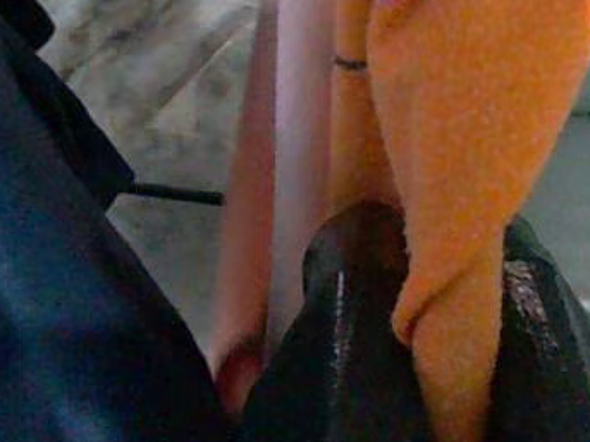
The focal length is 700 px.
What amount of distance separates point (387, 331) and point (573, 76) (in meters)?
0.027

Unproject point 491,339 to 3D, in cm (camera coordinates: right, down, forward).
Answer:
(1.7, 1.0, 6.0)

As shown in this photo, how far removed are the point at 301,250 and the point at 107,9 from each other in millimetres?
1081

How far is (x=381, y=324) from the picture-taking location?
2.45 inches

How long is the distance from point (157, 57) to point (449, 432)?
1026 millimetres

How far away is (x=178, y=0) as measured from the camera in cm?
110.3

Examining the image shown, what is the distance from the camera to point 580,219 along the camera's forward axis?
1.349 ft

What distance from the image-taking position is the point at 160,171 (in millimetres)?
915

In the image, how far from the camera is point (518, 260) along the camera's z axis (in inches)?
2.65

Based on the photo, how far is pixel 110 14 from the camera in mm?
1082

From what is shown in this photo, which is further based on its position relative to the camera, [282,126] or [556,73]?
[282,126]

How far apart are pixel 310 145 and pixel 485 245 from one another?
43 mm

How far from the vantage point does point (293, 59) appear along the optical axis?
9.8 cm

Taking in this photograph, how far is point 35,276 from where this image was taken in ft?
0.345

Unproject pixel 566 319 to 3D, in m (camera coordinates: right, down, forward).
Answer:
(0.025, 0.009, 0.061)

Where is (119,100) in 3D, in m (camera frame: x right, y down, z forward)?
(-0.240, -0.167, 0.980)

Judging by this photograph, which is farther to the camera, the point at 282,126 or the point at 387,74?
the point at 282,126

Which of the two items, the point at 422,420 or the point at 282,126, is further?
the point at 282,126

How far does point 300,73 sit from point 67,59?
3.314 ft

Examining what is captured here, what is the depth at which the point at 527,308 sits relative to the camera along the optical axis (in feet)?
0.206
